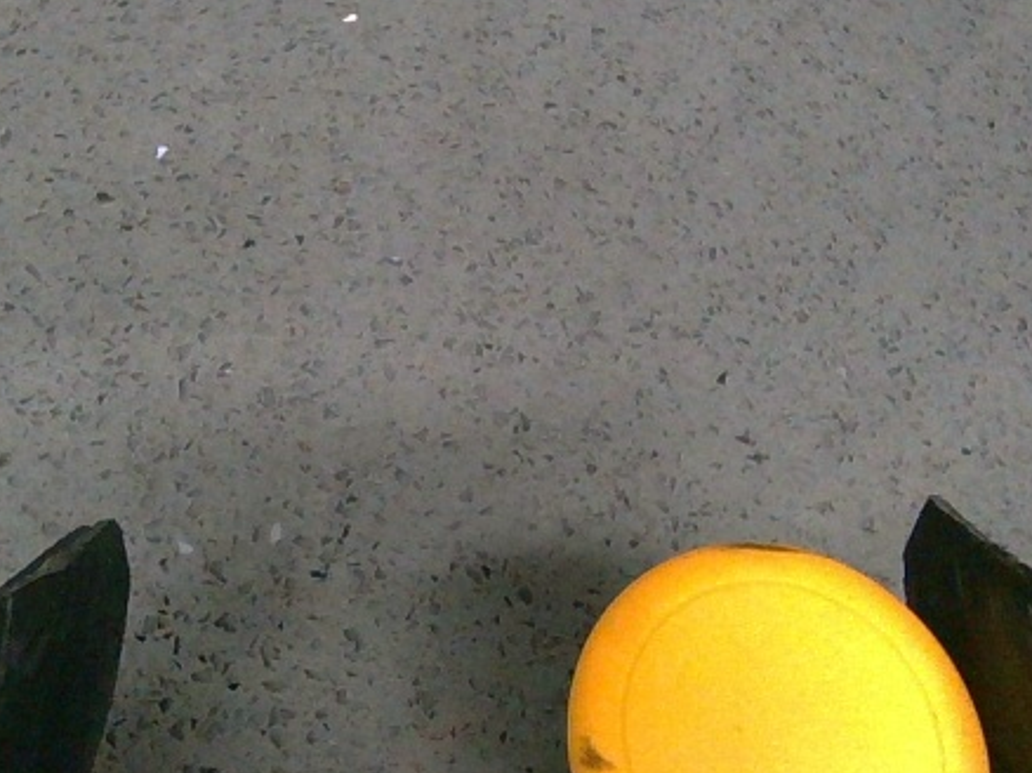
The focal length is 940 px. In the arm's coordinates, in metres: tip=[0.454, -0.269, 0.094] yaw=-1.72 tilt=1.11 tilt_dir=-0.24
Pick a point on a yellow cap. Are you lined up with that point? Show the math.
Yellow cap: pixel (781, 722)
Spot straight below the gripper: (400, 665)
Error right in the picture ≈ 0.018 m
Error up in the picture ≈ -0.024 m
Picture right, in the arm's axes = (cos(yaw), sin(yaw)) = (cos(-1.72), sin(-1.72)) = (-0.149, -0.989)
Picture up, in the arm's axes = (-sin(yaw), cos(yaw)) = (0.989, -0.149)
Move = error right * picture right + error up * picture up = 0.018 * (-0.149, -0.989) + (-0.024) * (0.989, -0.149) = (-0.026, -0.014) m
New position = tip + move = (0.454, -0.269) + (-0.026, -0.014) = (0.428, -0.283) m
Length of the move = sqrt((-0.026)^2 + (-0.014)^2) = 0.030 m
Lined up (within 0.02 m)? 0.030 >= 0.02, so no
